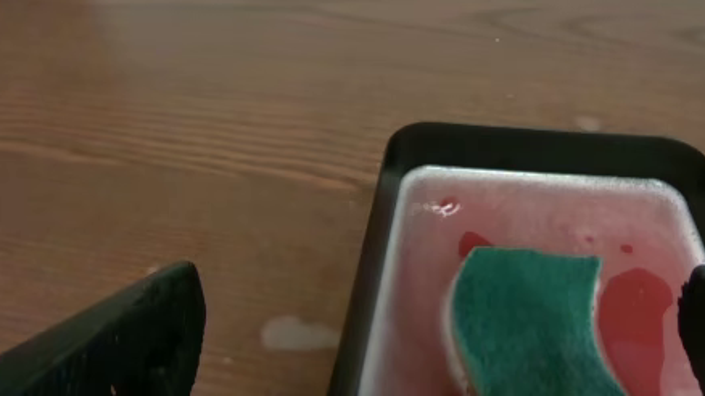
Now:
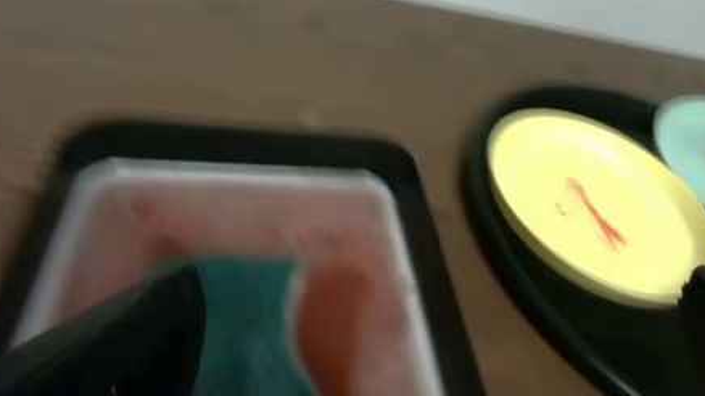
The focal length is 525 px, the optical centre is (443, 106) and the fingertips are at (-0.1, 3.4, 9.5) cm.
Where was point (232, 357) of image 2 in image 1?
[544, 348]
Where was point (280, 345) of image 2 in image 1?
[588, 343]
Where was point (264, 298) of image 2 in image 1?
[567, 296]
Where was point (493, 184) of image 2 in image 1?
out of view
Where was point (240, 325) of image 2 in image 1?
[548, 319]
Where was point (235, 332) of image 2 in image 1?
[544, 324]
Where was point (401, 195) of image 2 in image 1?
[694, 201]
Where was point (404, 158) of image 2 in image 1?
[700, 163]
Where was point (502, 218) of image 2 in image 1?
out of view
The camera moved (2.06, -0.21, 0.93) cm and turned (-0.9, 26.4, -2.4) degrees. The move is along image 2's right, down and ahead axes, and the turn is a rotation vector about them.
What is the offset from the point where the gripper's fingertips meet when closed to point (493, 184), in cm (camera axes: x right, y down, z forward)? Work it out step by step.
Same point in image 1: out of view, so can't triangulate
Depth by eye ≈ 35.9 cm
Right of the camera = (x − centre x) × depth / focal length = (493 − 443) × 35.9 / 525 = 3.4 cm
Down from the camera = (y − centre y) × depth / focal length = (184 − 106) × 35.9 / 525 = 5.3 cm
Offset = (right, down, depth) − fingertips = (3.4, 5.3, 35.9) − (-0.1, 3.4, 9.5) = (3.5, 1.9, 26.4) cm
Would closing now pinch that exact spot? no
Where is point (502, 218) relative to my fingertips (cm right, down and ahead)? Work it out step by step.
Same point in image 1: out of view, so can't triangulate
Depth by eye ≈ 34.6 cm
Right of the camera = (x − centre x) × depth / focal length = (502 − 443) × 34.6 / 525 = 3.9 cm
Down from the camera = (y − centre y) × depth / focal length = (218 − 106) × 34.6 / 525 = 7.4 cm
Offset = (right, down, depth) − fingertips = (3.9, 7.4, 34.6) − (-0.1, 3.4, 9.5) = (4.0, 4.0, 25.1) cm
Would closing now pinch that exact spot? no
